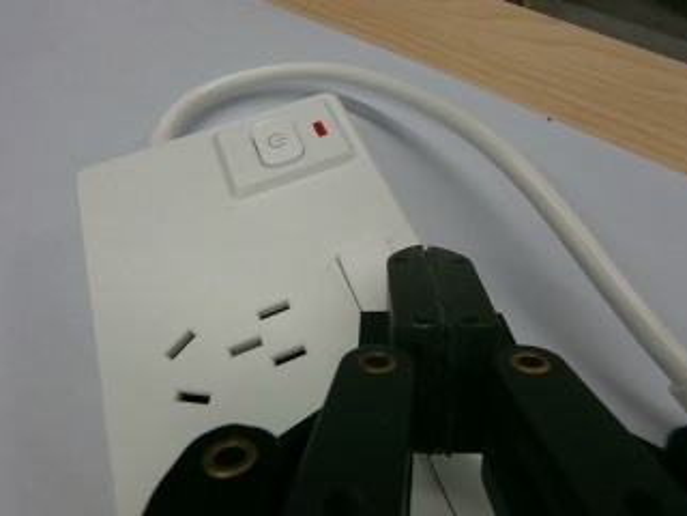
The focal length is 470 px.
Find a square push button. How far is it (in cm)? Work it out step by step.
Location: (278, 145)
Edge pixels: (257, 151), (296, 132)
Size in the image = √((296 - 257)² + (151 - 132)²) = 43 px
Real size ≈ 1.3 cm
Distance from the camera = focal length × real size / size in the image = 470 × 1.3 / 43 = 14.2 cm
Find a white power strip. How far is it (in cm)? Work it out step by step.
Location: (245, 226)
Edge pixels: (98, 345), (387, 254)
Size in the image = √((387 - 98)² + (345 - 254)²) = 303 px
Real size ≈ 7.4 cm
Distance from the camera = focal length × real size / size in the image = 470 × 7.4 / 303 = 11.5 cm
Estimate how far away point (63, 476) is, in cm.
11.9
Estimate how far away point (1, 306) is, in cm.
14.5
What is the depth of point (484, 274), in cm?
14.7
